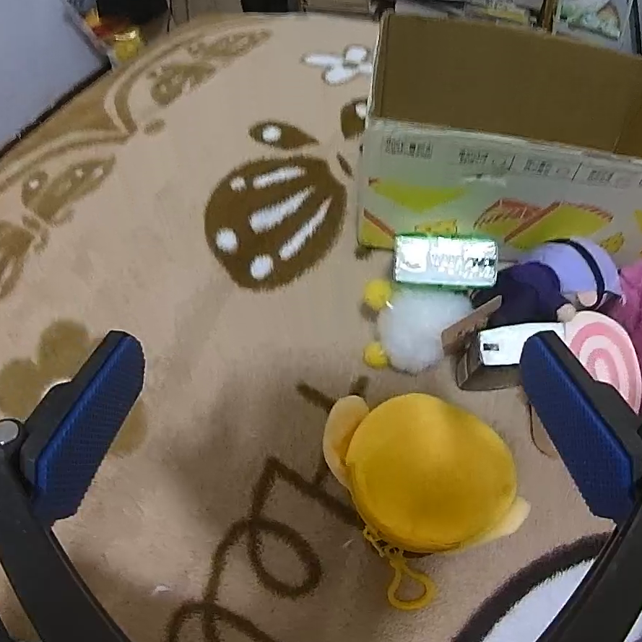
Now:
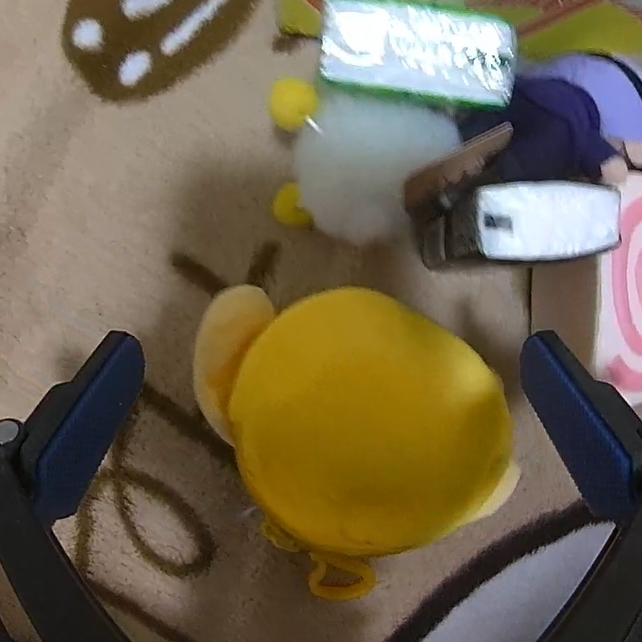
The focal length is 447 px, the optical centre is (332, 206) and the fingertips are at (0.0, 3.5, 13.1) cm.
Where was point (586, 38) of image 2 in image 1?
[553, 230]
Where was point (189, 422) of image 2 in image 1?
[310, 486]
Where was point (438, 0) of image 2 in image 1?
[457, 227]
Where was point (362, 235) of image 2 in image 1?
[419, 370]
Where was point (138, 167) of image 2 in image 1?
[271, 330]
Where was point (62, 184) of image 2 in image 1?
[216, 339]
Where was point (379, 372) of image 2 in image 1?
[432, 433]
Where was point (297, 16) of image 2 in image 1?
[372, 237]
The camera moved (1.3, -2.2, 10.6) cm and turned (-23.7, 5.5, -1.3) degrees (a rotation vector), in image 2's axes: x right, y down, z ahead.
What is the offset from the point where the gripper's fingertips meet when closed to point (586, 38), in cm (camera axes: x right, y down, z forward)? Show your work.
Match in image 1: (553, 230)
Lens distortion: too large to triangulate
Depth by eye ≈ 15.8 cm
Right of the camera ≈ 10.8 cm
Down from the camera ≈ -7.1 cm
From the fingertips = (right, down, depth) - fingertips = (10.8, -7.1, 15.8) - (0.0, 3.5, 13.1) = (10.8, -10.6, 2.7) cm
Would the fingertips close on that exact spot? no
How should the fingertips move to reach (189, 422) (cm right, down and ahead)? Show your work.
Match in image 1: (310, 486)
Lens distortion: too large to triangulate
Depth by eye ≈ 13.7 cm
Right of the camera ≈ -5.0 cm
Down from the camera ≈ 7.5 cm
From the fingertips = (right, down, depth) - fingertips = (-5.0, 7.5, 13.7) - (0.0, 3.5, 13.1) = (-5.0, 4.0, 0.6) cm
Would the fingertips close on that exact spot? no
